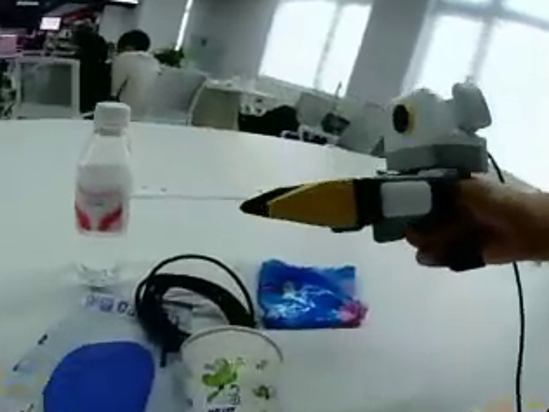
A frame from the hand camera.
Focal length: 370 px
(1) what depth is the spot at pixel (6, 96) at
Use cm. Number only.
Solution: 302.2
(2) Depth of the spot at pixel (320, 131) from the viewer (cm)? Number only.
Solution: 281.2
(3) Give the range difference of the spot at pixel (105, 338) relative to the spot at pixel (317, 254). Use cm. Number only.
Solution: -27.5
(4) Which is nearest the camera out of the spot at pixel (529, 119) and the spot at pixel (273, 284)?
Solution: spot at pixel (273, 284)
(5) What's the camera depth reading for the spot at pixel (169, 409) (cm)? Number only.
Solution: 22.0
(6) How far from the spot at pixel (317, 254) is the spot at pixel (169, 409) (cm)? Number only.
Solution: 34.7
